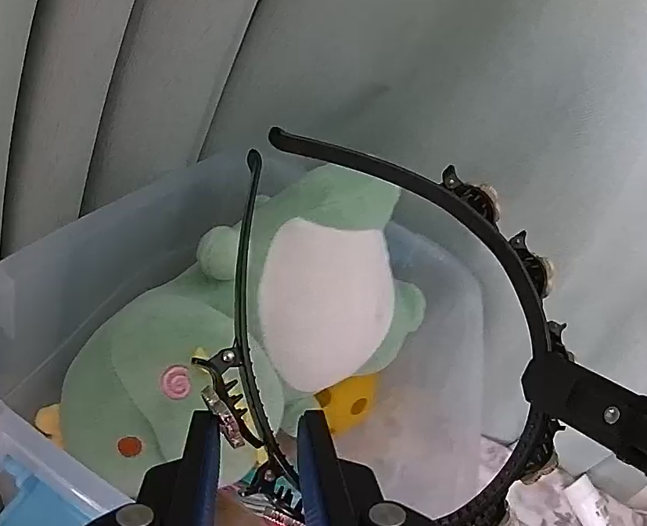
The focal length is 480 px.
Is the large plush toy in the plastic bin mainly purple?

No, the large plush toy is mainly light green, with a white area.

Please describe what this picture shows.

A curved black band with small clip-like attachments is seen near the gripper, in front of a translucent plastic bin containing a green and white plush toy, with pale fabric-like surfaces behind.

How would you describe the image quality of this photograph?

Somewhat soft and grainy, with muted lighting.

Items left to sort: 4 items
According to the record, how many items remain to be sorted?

There are 4 items left to sort.

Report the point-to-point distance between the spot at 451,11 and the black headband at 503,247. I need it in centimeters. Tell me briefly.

Just about 24 cm.

